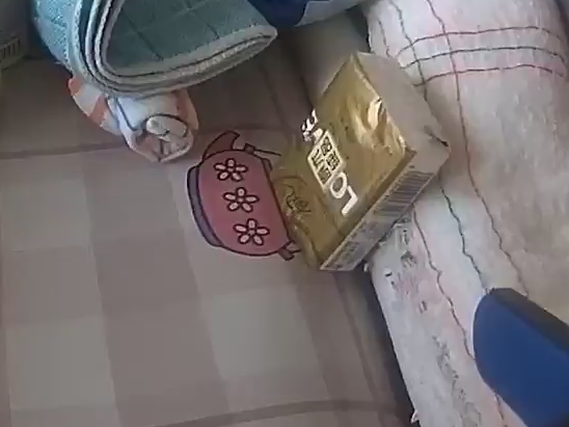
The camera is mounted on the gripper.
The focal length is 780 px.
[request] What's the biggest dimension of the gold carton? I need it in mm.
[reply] 79 mm
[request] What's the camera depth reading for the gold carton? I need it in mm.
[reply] 288 mm
